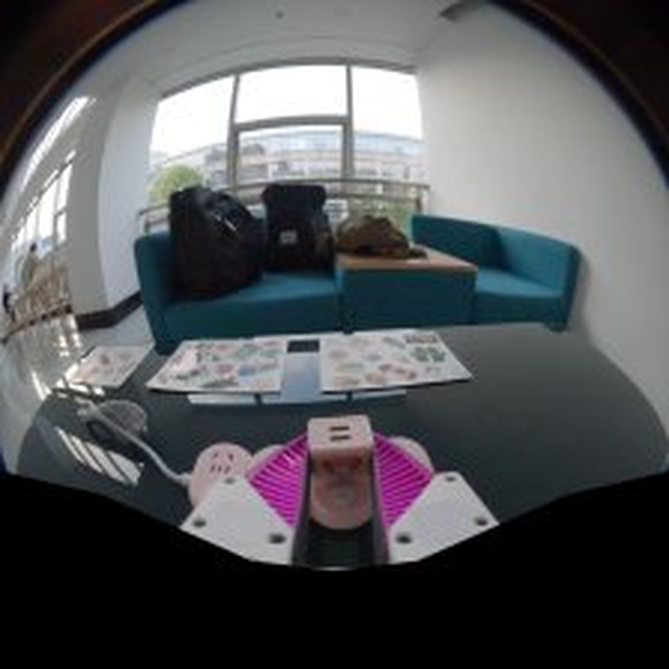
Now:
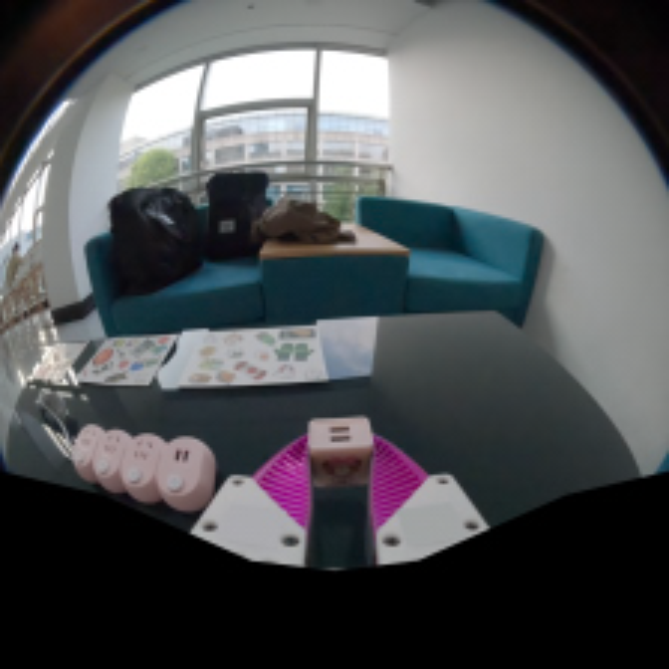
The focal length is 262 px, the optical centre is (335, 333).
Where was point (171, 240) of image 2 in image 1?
[237, 245]
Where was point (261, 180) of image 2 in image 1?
[319, 193]
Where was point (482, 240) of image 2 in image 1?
[525, 257]
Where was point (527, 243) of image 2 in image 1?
[567, 260]
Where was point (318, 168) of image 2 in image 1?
[356, 186]
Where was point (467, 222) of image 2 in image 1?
[509, 240]
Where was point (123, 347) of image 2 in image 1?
[215, 351]
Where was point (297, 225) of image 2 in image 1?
[374, 238]
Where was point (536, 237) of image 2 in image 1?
[574, 254]
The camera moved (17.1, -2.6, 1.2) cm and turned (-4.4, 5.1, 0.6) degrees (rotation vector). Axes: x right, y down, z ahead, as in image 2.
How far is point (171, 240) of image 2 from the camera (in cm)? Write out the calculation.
In image 1: (237, 245)
Lens distortion: too large to triangulate
Depth by eye ≈ 75.6 cm
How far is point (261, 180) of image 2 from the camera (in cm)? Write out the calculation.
In image 1: (319, 193)
Lens distortion: too large to triangulate
Depth by eye ≈ 105.6 cm
